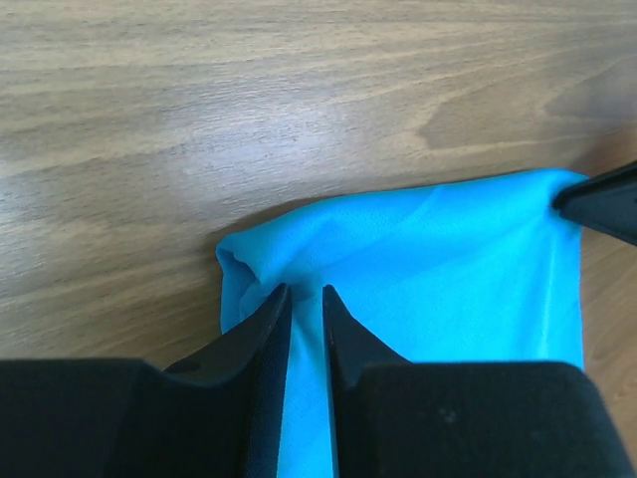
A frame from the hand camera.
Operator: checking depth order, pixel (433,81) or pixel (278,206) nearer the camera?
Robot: Pixel (278,206).
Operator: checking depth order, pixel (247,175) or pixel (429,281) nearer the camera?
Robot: Pixel (247,175).
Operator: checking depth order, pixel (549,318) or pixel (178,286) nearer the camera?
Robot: Pixel (178,286).
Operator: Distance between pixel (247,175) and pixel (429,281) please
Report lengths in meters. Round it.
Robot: 0.10 m.
